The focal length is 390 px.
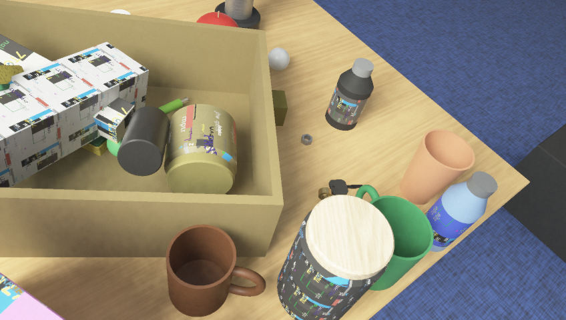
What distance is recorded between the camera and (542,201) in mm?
1330

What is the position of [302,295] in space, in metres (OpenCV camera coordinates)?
(0.020, 0.135, 0.390)

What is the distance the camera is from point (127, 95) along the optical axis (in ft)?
1.63

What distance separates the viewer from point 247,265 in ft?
1.55

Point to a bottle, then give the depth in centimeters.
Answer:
(350, 95), 59.3 centimeters

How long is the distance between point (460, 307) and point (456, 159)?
81.6 centimetres

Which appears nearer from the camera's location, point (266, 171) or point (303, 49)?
point (266, 171)

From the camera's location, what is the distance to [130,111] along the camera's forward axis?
1.574 feet

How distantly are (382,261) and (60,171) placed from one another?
40.9cm

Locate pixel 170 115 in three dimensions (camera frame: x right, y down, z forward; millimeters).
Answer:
(-170, -68, 594)

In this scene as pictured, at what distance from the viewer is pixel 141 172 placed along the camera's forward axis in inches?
16.93

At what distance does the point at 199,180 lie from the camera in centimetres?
47.3

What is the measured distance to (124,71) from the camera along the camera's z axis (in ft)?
1.59

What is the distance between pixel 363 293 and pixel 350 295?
1.8cm

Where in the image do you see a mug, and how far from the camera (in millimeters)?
[205, 266], 457 millimeters

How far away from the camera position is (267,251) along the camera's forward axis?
0.49 meters

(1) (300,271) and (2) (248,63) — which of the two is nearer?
(1) (300,271)

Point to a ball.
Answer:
[278,59]

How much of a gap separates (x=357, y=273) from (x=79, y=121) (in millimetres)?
344
